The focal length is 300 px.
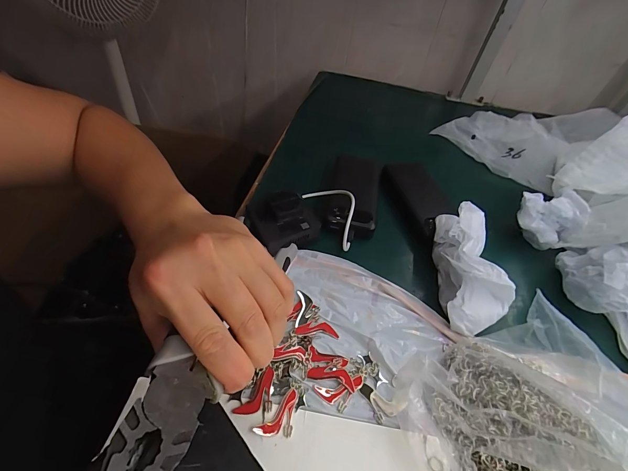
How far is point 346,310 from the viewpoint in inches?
13.26

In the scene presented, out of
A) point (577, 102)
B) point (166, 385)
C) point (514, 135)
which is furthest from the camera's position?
point (577, 102)

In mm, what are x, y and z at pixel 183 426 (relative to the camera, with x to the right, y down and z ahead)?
(-57, 83, 131)

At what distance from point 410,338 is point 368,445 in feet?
0.36

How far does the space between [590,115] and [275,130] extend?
0.81 m

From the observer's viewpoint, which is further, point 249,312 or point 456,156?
point 456,156

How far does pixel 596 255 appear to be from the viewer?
1.160 feet

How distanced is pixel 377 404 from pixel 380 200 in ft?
0.91

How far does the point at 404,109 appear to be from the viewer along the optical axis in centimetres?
80.8

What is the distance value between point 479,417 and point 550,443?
52 millimetres

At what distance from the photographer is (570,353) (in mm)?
319

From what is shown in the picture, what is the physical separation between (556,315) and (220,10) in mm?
1009

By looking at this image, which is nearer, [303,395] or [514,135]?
[303,395]

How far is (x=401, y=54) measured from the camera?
2.814ft

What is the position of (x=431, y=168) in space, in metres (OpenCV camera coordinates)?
(0.232, -0.133, 0.593)

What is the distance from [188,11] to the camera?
883 millimetres

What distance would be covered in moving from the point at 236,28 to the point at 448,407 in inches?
38.38

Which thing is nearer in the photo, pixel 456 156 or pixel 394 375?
pixel 394 375

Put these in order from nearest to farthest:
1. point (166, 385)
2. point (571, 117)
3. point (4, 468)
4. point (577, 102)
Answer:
point (166, 385) < point (4, 468) < point (571, 117) < point (577, 102)

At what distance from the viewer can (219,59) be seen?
3.021 feet

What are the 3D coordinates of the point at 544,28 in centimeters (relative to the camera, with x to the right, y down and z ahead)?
(48.7, -43.6, 63.5)

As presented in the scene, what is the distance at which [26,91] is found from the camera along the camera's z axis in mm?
249

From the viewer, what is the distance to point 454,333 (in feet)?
1.08
